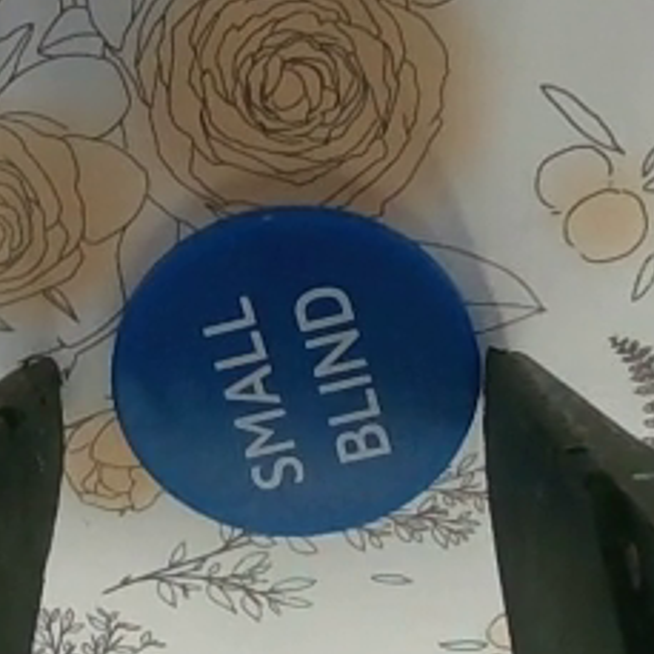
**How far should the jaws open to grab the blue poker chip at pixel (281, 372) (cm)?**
Approx. 4.6 cm

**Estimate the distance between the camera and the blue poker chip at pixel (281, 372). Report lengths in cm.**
Approx. 13.9 cm

